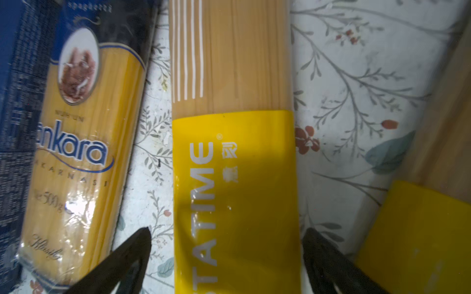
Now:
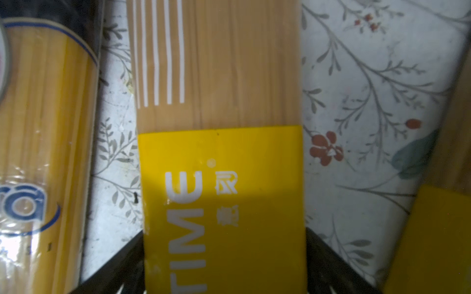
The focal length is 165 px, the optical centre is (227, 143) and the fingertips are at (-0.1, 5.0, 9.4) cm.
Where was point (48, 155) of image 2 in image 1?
[111, 125]
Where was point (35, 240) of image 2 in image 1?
[98, 177]
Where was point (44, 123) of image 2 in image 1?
[112, 104]
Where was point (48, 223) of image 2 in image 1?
[106, 168]
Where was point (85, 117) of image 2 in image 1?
[134, 104]
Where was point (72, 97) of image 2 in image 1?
[128, 90]
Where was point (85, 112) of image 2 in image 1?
[134, 100]
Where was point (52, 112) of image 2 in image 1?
[117, 98]
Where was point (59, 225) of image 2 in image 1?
[112, 171]
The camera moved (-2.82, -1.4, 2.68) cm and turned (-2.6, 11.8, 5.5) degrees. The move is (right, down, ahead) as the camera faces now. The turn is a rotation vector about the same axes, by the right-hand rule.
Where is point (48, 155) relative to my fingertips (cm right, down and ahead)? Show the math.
In image 1: (111, 125)
Lens distortion: small, but non-square pixels can throw off triangulation
Depth ≈ 7.8 cm
Right of the camera = (x − centre x) × depth ÷ focal length = (48 − 227) × 7.8 ÷ 165 = -8.5 cm
Down from the camera = (y − centre y) × depth ÷ focal length = (155 − 143) × 7.8 ÷ 165 = 0.6 cm
From the fingertips = (right, down, depth) − fingertips = (-8.5, 0.6, 7.8) − (-0.1, 5.0, 9.4) = (-8.4, -4.4, -1.6) cm
Would the fingertips close on that exact spot? no
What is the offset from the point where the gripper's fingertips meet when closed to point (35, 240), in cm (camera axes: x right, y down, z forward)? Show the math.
In image 1: (98, 177)
Lens distortion: small
Without the rotation = (98, 177) rotated by (2.6, -11.8, -5.5) degrees = (39, 192)
Shift in y = 192 − 240 = -48 px
Pixels from centre = 192 − 143 = 49 px
Depth = (focal length × move down − pixels from centre × move ahead) ÷ shift = (165 × (-1.4) − 49 × 2.68) ÷ (-48) = (-231 − 131.32) ÷ (-48) = -362.32 ÷ (-48) = 7.5 cm
Right of the camera ≈ -8.8 cm
Down from the camera ≈ 4.2 cm
From the fingertips = (right, down, depth) − fingertips = (-8.8, 4.2, 7.5) − (-0.1, 5.0, 9.4) = (-8.7, -0.8, -1.9) cm
Would the fingertips close on that exact spot? no
